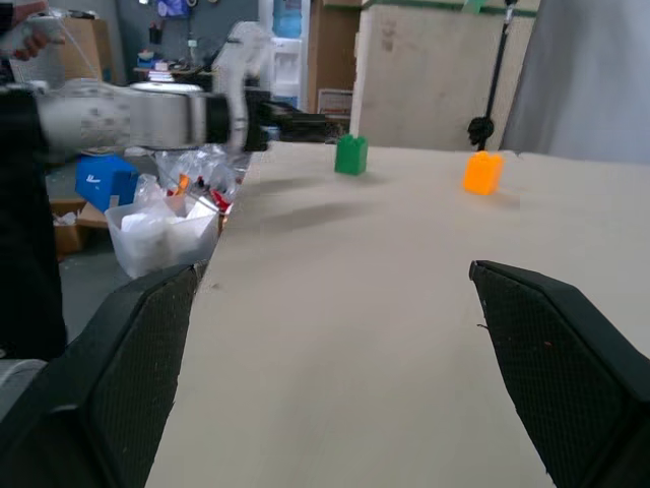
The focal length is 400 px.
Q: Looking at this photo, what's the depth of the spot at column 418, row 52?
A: Roughly 101.4 centimetres.
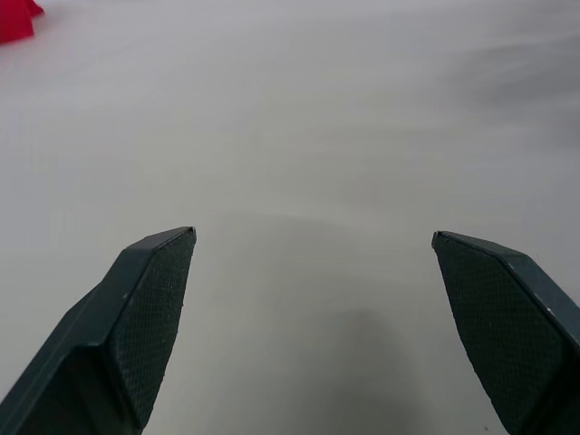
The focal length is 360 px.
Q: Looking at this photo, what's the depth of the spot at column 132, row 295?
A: Roughly 6.3 centimetres.
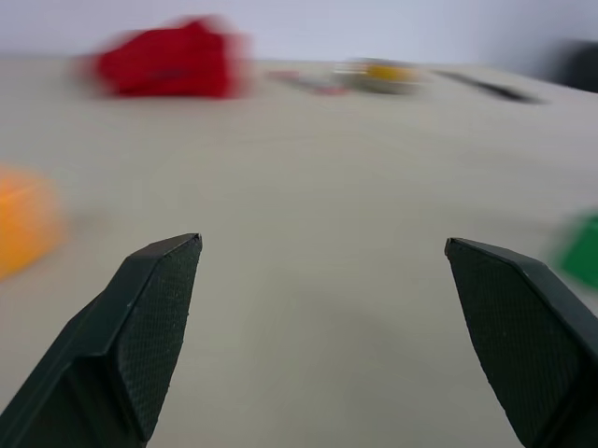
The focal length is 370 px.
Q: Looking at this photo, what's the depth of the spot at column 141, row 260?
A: Roughly 7.4 centimetres.
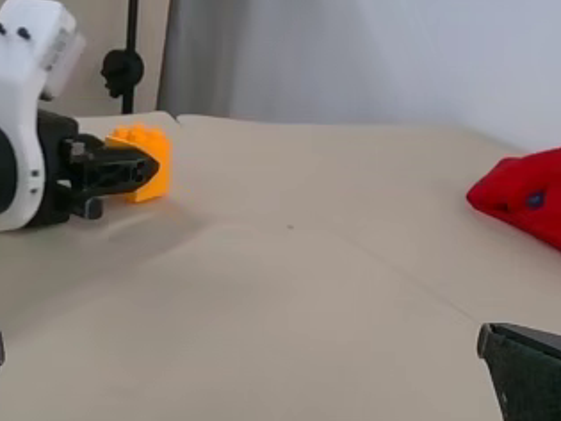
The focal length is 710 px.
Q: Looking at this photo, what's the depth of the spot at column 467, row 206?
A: Roughly 60.7 centimetres.
